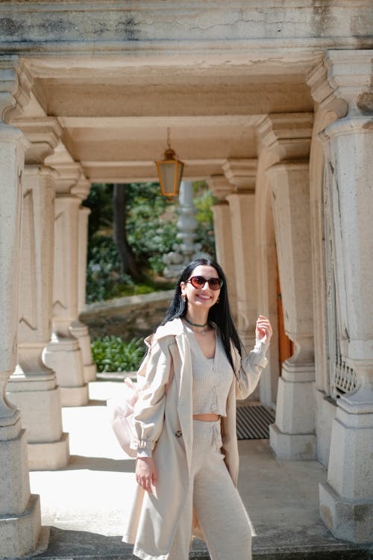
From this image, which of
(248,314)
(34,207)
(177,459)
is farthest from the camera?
(248,314)

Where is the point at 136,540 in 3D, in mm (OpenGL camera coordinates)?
(-243, -1256, -3328)

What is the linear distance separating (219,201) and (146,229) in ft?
32.4

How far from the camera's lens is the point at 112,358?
1337 cm

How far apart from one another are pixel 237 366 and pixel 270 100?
3545mm

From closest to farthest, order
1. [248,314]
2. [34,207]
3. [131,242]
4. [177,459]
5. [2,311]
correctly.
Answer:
[177,459] < [2,311] < [34,207] < [248,314] < [131,242]

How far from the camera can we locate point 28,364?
21.0ft

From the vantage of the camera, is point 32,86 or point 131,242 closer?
point 32,86

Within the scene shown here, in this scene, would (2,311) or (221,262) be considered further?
(221,262)

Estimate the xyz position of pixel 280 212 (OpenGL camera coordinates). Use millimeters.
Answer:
(891, 637, -6523)

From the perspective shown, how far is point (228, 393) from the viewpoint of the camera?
11.6 ft

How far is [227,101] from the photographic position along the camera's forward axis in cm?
641

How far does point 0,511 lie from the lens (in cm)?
428

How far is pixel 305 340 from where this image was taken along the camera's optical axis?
6.60 metres

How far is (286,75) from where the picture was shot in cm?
607

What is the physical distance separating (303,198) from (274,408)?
3.09 metres

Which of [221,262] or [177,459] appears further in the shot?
[221,262]

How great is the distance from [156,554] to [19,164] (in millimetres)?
2562

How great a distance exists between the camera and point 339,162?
450cm

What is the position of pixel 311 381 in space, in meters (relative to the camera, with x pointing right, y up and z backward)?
(1.18, -0.95, -6.52)

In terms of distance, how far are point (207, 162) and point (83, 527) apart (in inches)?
223

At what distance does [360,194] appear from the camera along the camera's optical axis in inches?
177

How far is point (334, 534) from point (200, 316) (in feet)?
6.51
